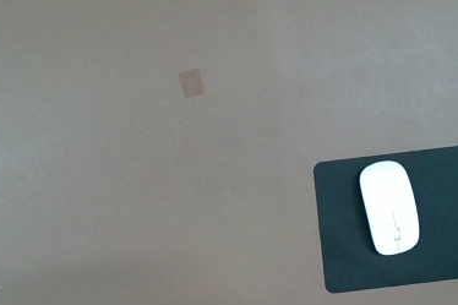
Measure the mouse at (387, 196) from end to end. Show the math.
Actual size: about 11.0 cm
Edge pixels: (380, 162), (401, 252)
Apparent size = sqrt((401 - 380)^2 + (252 - 162)^2) = 92 px
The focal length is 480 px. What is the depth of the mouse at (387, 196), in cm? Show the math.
Distance = focal length * actual size / apparent size = 480 * 11.0 / 92 = 57.4 cm
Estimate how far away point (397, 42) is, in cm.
54.8
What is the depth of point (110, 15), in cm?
54.6
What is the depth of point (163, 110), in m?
0.560
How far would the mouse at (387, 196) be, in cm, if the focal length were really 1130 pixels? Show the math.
Distance = focal length * actual size / apparent size = 1130 * 11.0 / 92 = 135.1 cm
